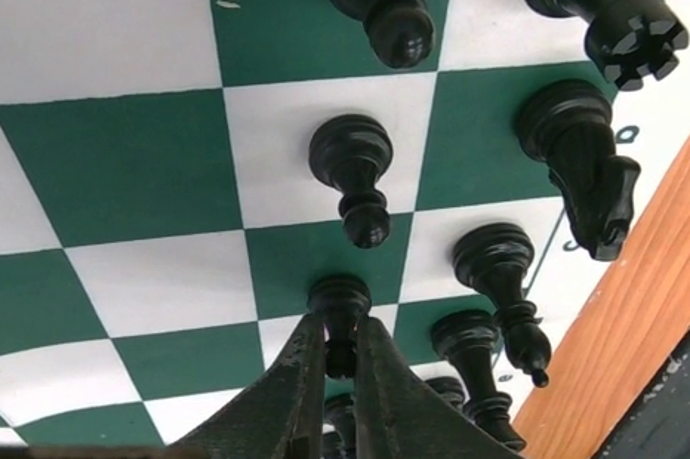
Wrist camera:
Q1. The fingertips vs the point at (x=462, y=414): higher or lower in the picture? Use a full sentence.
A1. The fingertips are higher in the picture.

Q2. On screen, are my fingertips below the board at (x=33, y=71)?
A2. Yes.

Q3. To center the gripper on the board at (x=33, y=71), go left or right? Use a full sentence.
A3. From the hand's current position, the board is to the left.

